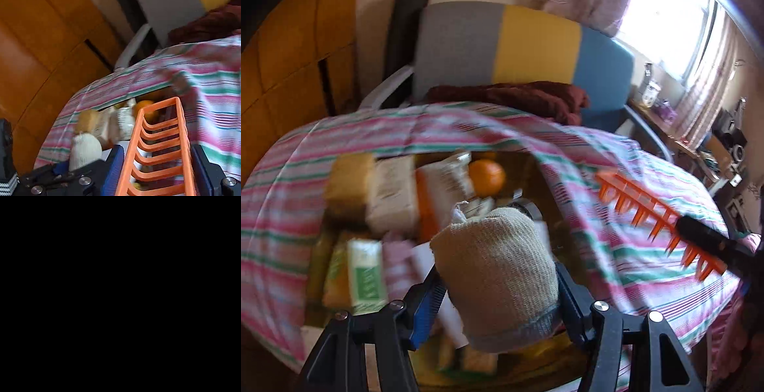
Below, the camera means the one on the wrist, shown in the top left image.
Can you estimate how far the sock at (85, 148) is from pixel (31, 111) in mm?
830 millimeters

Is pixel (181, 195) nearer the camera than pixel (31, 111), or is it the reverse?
pixel (181, 195)

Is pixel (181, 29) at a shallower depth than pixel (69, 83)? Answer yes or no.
yes

